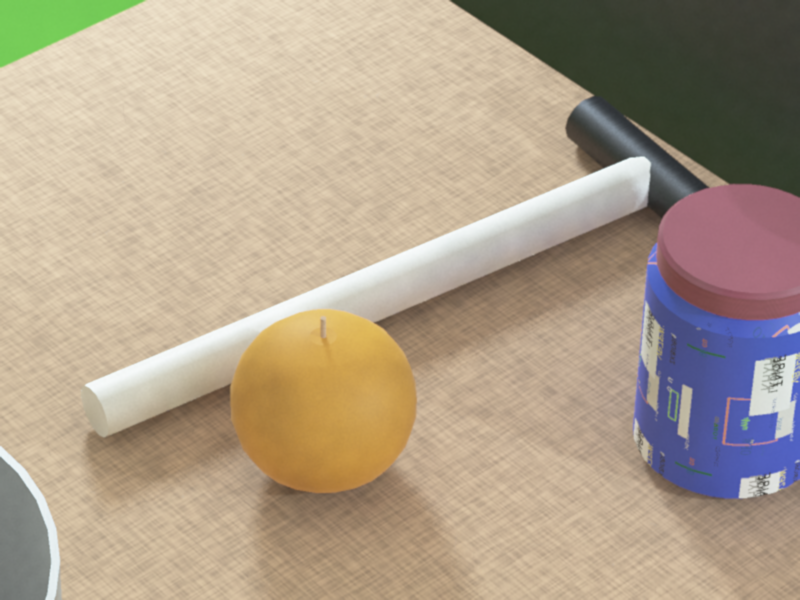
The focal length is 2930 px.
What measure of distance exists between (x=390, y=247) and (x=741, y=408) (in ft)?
0.780

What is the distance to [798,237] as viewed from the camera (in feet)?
4.047

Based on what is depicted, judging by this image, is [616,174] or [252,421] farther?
[616,174]

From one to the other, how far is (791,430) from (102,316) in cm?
33.1

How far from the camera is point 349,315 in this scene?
4.156ft

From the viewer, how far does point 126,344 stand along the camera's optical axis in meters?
1.355

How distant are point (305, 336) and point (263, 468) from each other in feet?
0.199

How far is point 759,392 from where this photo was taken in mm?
1235

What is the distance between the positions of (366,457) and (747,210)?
0.633 ft

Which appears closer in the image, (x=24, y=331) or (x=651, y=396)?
(x=651, y=396)

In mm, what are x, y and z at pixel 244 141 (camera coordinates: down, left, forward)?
(-80, 78, 1474)

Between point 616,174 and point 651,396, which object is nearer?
point 651,396

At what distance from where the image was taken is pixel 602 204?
4.618ft

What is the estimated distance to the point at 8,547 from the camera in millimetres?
1161

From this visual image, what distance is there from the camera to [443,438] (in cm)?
131.0

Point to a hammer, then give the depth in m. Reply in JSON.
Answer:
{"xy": [420, 267], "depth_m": 1.363}

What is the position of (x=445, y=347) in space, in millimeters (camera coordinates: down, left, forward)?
(22, -21, 1357)

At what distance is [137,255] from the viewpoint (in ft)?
4.607
